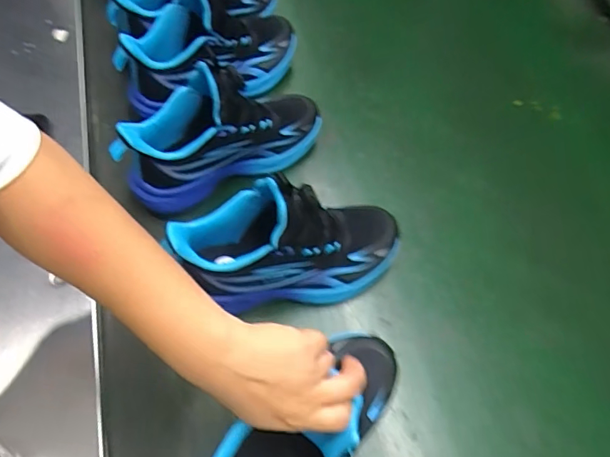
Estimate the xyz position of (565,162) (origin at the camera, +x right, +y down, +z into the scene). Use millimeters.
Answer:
(330, -83, 623)

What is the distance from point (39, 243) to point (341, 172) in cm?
38.2

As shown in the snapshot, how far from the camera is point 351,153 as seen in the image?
600mm

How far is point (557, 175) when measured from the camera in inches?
23.97

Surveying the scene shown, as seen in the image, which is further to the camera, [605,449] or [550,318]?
[550,318]

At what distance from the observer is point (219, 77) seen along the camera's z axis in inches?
18.27

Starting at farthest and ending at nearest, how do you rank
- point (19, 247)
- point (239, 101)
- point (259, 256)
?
point (239, 101) > point (259, 256) > point (19, 247)

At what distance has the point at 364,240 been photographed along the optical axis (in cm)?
47.6

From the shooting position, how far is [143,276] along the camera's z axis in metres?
0.281

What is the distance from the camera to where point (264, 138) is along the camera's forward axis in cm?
52.2

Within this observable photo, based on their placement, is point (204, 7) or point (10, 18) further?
point (10, 18)

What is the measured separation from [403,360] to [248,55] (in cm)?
41.3

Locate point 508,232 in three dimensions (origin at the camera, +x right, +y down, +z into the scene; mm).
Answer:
(233, 5, 558)

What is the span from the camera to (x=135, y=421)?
0.426 meters

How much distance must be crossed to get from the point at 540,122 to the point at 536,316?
285 mm

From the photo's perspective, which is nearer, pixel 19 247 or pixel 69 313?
pixel 19 247

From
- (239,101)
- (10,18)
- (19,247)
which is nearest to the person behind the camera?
(19,247)

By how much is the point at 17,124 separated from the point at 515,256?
0.496m

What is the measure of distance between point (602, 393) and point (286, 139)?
1.369ft

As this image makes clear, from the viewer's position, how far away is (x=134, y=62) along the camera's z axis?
540 millimetres

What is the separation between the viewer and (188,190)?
51.0cm

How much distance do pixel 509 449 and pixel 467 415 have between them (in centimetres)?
4.4

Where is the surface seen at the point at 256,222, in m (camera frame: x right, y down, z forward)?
(-0.049, -0.006, 0.464)
